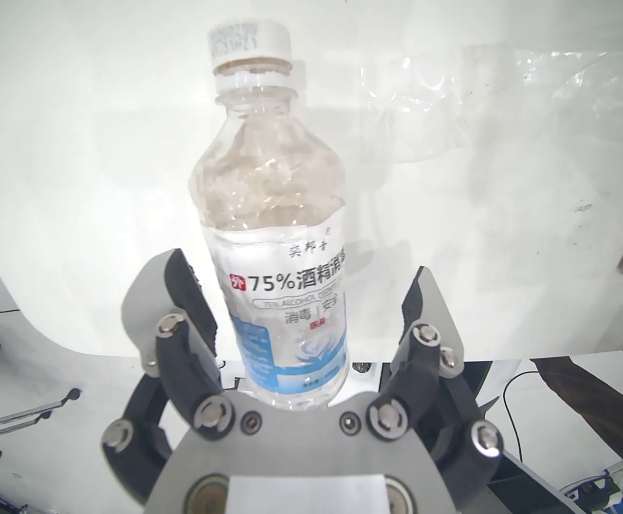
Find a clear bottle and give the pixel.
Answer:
(273, 194)

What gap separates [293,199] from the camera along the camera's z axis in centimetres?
7.8

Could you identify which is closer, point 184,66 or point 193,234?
point 184,66

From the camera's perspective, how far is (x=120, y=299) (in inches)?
6.85

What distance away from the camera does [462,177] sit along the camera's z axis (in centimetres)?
13.2

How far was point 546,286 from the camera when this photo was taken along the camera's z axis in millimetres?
169

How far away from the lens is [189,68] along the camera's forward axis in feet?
0.351

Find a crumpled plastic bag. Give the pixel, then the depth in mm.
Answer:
[438, 106], 115 mm

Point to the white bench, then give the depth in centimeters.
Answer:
(98, 145), 12.3 centimeters

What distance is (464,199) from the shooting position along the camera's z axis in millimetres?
138

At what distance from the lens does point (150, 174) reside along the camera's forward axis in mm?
131

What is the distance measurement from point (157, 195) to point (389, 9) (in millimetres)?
152

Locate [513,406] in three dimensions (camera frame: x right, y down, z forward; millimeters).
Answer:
(1244, 868, 1261)

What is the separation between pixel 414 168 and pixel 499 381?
859 millimetres

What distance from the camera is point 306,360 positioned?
104 mm

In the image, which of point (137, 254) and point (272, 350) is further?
point (137, 254)

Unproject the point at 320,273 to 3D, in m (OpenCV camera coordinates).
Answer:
(0.007, 0.005, 0.088)

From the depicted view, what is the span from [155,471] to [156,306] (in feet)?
0.166

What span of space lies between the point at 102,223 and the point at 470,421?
0.209m

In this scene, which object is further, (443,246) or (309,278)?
(443,246)
